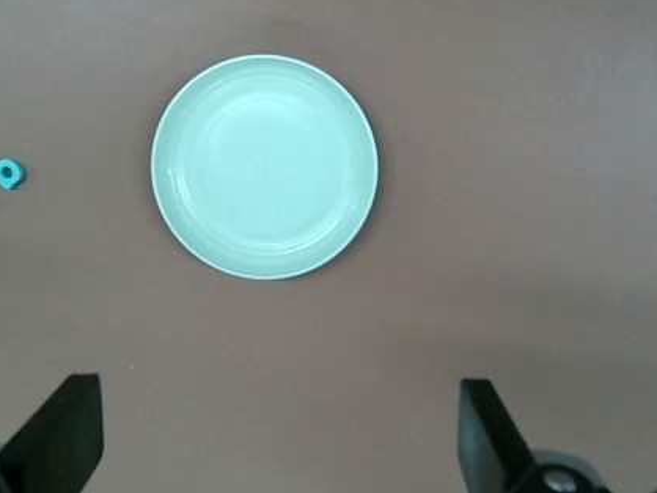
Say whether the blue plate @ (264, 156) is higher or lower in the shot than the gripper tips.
higher
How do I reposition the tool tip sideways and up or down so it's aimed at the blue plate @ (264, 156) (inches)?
left: 1.6; up: 1.1
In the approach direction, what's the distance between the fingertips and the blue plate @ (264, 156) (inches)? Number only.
15.5
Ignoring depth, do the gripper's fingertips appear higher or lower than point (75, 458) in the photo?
higher
